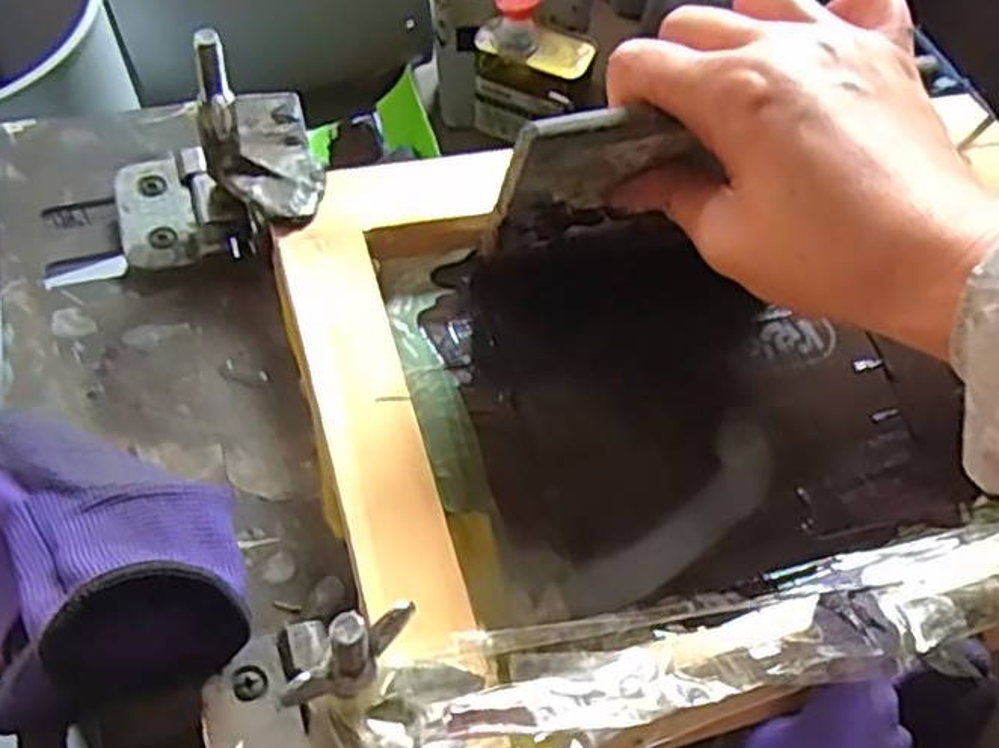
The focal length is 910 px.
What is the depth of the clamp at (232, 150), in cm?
36.4
